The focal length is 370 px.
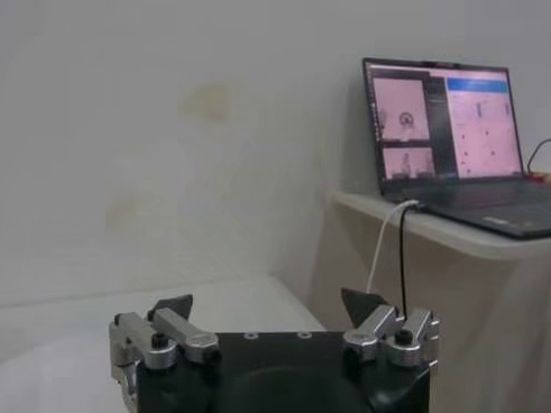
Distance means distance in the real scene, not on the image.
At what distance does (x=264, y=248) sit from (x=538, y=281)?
0.815m

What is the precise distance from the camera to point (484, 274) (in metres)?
0.959

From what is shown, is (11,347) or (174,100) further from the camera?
(174,100)

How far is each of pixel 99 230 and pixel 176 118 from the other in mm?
233

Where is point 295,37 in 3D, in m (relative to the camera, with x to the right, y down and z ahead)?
(0.036, -0.310, 0.688)

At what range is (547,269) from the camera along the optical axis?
105.5cm

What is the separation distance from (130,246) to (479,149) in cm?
71.0

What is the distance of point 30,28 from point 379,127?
59.1cm

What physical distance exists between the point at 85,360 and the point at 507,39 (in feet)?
3.451

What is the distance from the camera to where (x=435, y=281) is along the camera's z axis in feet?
2.965

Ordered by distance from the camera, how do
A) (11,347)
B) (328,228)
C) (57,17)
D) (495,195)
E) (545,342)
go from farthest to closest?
(545,342), (328,228), (495,195), (57,17), (11,347)

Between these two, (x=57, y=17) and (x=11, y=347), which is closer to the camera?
(x=11, y=347)

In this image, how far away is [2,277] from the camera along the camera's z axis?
0.561m

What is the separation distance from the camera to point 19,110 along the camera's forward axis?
53.5 cm

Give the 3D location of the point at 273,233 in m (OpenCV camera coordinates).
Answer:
(-0.006, 0.055, 0.738)

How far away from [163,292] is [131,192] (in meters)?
0.183

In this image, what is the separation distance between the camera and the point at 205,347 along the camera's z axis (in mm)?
143

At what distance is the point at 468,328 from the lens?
976 mm

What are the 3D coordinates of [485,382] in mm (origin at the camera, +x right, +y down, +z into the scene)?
(577, 485, 1040)

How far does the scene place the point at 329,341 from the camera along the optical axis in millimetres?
164

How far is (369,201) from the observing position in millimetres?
672

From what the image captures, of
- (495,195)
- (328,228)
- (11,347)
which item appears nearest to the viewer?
(11,347)

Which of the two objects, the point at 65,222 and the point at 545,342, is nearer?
the point at 65,222
